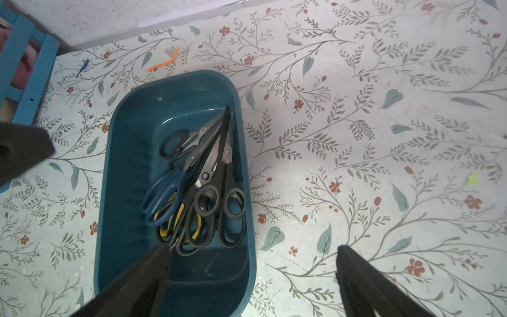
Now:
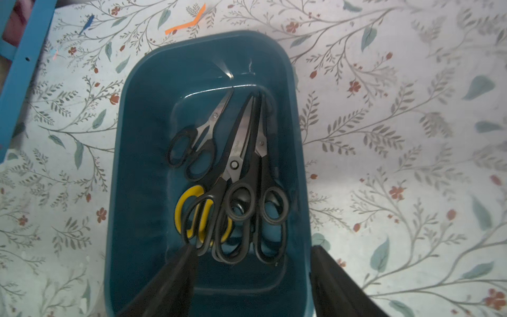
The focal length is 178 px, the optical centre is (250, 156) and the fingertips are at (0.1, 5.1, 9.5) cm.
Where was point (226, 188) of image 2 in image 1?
[196, 192]
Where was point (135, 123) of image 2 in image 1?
[120, 147]
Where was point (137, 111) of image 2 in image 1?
[122, 137]
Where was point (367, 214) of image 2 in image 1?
[312, 206]
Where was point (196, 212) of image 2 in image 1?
[172, 215]
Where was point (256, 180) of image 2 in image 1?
[221, 183]
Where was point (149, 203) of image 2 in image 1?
[133, 212]
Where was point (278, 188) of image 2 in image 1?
[239, 189]
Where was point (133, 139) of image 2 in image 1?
[118, 160]
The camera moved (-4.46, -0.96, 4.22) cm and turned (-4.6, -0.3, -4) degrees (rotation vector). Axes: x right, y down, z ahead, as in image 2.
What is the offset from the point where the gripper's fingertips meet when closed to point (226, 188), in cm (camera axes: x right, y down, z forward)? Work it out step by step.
Same point in image 1: (196, 192)
Lens distortion: small
Corrected for the turn = (196, 192) rotated by (4.6, 0.3, 4) degrees = (196, 174)
Parallax in x = 196 - 226 = -30 px
Pixels from centre = 196 - 250 = -54 px
Depth = (focal length * move right - pixels from centre * move ahead) / parallax = (178 * (-4.46) - (-54) * 4.22) / (-30) = (-793.88 - (-227.88)) / (-30) = -566 / (-30) = 18.9 cm
Right of the camera: about -2.6 cm
Down from the camera: about 3.2 cm
From the fingertips = (right, down, depth) - fingertips = (-2.6, 3.2, 18.9) - (0.1, 5.1, 9.5) = (-2.7, -1.9, 9.4) cm
Between the fingers? no
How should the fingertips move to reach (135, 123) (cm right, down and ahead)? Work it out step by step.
Same point in image 1: (120, 147)
Lens distortion: small
Corrected for the turn = (120, 147) rotated by (4.6, 0.3, 4) degrees = (122, 124)
Parallax in x = 122 - 135 = -13 px
Pixels from centre = 122 - 250 = -128 px
Depth = (focal length * move right - pixels from centre * move ahead) / parallax = (178 * (-4.46) - (-128) * 4.22) / (-13) = (-793.88 - (-540.16)) / (-13) = -253.72 / (-13) = 19.5 cm
Right of the camera: about -12.7 cm
Down from the camera: about -3.3 cm
From the fingertips = (right, down, depth) - fingertips = (-12.7, -3.3, 19.5) - (0.1, 5.1, 9.5) = (-12.8, -8.4, 10.0) cm
Between the fingers? no
